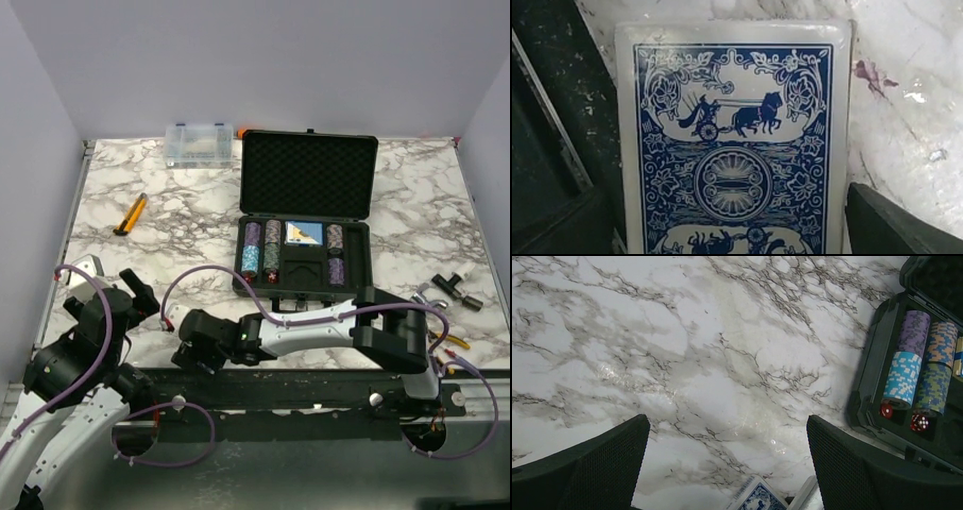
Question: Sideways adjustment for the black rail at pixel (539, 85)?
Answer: 7.0 cm to the left

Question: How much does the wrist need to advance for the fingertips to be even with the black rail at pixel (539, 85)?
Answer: 4.3 cm

